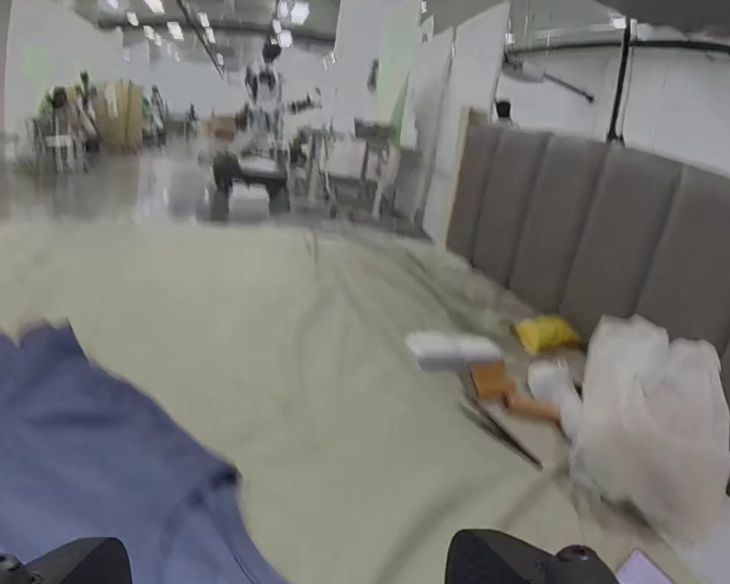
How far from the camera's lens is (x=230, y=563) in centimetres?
23.3

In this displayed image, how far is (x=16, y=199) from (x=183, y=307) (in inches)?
160.15

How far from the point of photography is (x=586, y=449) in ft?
1.22

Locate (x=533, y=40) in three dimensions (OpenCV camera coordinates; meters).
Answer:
(3.491, -5.045, 7.331)

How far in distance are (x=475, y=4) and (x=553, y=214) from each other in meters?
7.71

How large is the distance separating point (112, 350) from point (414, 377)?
1.181 ft

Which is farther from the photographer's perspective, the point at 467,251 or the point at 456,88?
the point at 456,88

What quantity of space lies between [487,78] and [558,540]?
8.924 ft

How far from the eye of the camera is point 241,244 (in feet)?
2.87

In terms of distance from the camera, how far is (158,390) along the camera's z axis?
14.95 inches

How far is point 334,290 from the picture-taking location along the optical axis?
2.358 ft

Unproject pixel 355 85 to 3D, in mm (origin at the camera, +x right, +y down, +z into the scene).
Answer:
(-49, -2802, 5412)

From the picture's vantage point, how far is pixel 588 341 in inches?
26.06

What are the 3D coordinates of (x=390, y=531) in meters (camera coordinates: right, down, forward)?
(0.025, 0.180, 0.292)

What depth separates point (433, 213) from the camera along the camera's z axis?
130.86 inches

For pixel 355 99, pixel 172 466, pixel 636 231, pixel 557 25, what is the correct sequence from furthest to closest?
pixel 557 25 → pixel 355 99 → pixel 636 231 → pixel 172 466

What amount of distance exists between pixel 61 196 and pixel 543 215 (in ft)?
13.52

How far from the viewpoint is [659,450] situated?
317 mm

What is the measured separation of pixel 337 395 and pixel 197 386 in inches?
5.83

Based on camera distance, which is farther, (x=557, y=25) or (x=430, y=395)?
(x=557, y=25)

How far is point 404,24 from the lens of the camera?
354.8cm

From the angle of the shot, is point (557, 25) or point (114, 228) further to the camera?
point (557, 25)

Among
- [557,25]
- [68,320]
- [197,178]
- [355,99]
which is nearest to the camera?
[68,320]
